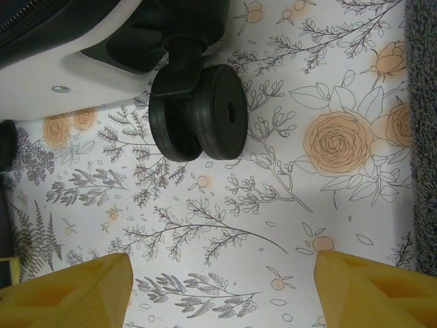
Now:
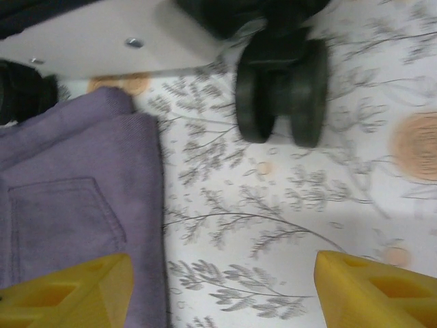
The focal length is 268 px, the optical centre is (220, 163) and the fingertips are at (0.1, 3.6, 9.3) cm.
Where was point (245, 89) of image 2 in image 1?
[157, 118]
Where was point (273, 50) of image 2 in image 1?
[173, 83]
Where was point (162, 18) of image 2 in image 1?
[73, 67]
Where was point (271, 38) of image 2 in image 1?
[171, 72]
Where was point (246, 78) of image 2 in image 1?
[157, 109]
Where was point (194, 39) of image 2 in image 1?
[113, 78]
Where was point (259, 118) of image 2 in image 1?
[179, 140]
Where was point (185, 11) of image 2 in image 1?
[92, 59]
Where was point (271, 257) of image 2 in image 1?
[221, 261]
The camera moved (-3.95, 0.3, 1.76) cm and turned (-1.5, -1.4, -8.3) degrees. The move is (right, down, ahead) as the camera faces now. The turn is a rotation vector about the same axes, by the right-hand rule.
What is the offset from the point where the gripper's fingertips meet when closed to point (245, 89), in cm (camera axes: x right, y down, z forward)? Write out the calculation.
In image 1: (157, 118)
Lens distortion: small
Corrected for the turn = (157, 118) rotated by (1.5, 1.4, 8.3) degrees = (171, 103)
Disparity in x = 171 − 245 = -74 px
Pixels from centre = 171 − 220 = -49 px
Depth = (focal length × move right − pixels from centre × move ahead) / disparity = (268 × (-3.95) − (-49) × 1.76) / (-74) = (-1058.6 − (-86.24)) / (-74) = -972.36 / (-74) = 13.1 cm
Right of the camera = (x − centre x) × depth / focal length = (245 − 220) × 13.1 / 268 = 1.2 cm
Down from the camera = (y − centre y) × depth / focal length = (89 − 163) × 13.1 / 268 = -3.6 cm
From the fingertips = (right, down, depth) − fingertips = (1.2, -3.6, 13.1) − (0.1, 3.6, 9.3) = (1.1, -7.2, 3.8) cm
Between the fingers? no
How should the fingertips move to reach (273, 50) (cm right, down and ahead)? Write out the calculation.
In image 1: (173, 83)
Lens distortion: small
Corrected for the turn = (173, 83) rotated by (1.5, 1.4, 8.3) degrees = (192, 70)
Disparity in x = 192 − 273 = -81 px
Pixels from centre = 192 − 220 = -28 px
Depth = (focal length × move right − pixels from centre × move ahead) / disparity = (268 × (-3.95) − (-28) × 1.76) / (-81) = (-1058.6 − (-49.28)) / (-81) = -1009.32 / (-81) = 12.5 cm
Right of the camera = (x − centre x) × depth / focal length = (273 − 220) × 12.5 / 268 = 2.5 cm
Down from the camera = (y − centre y) × depth / focal length = (50 − 163) × 12.5 / 268 = -5.3 cm
From the fingertips = (right, down, depth) − fingertips = (2.5, -5.3, 12.5) − (0.1, 3.6, 9.3) = (2.4, -8.9, 3.2) cm
Between the fingers? no
